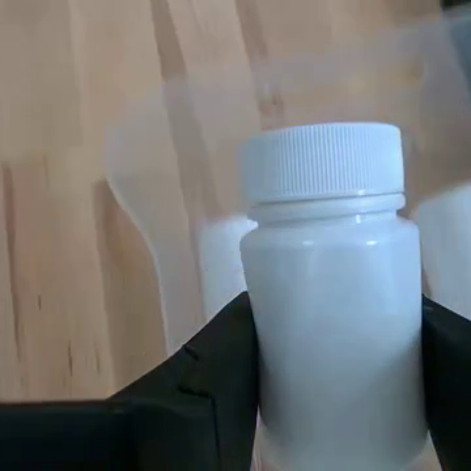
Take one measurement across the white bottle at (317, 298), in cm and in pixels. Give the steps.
Physical span ≈ 3.4 cm
Endpoints: (251, 301), (420, 294)
Span in pixels = √((420 - 251)² + (301 - 294)²) = 169 px
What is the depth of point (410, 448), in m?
0.083
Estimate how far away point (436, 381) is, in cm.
8.4
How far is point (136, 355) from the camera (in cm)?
18.6
